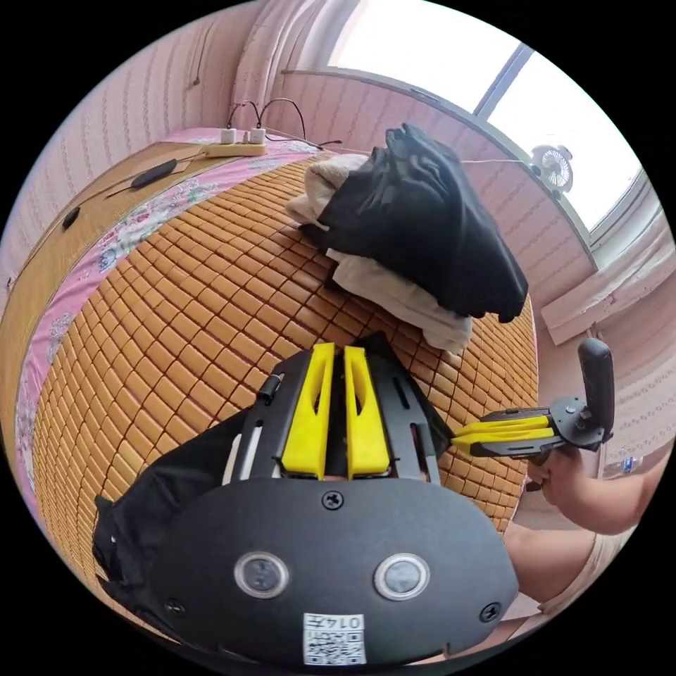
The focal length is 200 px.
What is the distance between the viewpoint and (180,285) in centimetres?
20.8

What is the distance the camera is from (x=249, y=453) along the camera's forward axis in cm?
6.2

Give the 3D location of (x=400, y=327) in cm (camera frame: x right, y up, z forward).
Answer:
(8.6, 2.6, 27.1)

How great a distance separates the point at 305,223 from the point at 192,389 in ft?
0.900

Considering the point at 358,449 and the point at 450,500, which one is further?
the point at 358,449

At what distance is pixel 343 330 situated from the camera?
245 millimetres

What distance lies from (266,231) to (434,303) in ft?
0.896

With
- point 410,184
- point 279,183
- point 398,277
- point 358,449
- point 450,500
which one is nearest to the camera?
point 450,500

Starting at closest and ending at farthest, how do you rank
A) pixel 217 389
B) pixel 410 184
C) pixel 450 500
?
1. pixel 450 500
2. pixel 410 184
3. pixel 217 389

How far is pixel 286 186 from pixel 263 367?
1.287 feet

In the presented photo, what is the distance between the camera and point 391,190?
150 mm

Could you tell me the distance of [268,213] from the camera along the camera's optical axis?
0.290m

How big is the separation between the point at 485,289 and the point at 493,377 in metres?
0.207

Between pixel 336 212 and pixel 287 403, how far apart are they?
207 millimetres

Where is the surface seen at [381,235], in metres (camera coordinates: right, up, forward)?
(0.042, 0.110, 0.180)

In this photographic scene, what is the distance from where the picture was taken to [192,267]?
22.0cm

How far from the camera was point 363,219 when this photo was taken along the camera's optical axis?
0.582 feet

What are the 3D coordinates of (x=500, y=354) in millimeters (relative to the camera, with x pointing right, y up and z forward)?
(319, -18, 317)

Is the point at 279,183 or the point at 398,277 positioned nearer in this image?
the point at 398,277

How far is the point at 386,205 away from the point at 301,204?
15.0 centimetres

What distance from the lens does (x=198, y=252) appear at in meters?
0.230

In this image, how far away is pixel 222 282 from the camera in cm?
22.5

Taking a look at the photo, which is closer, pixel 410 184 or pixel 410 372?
pixel 410 184
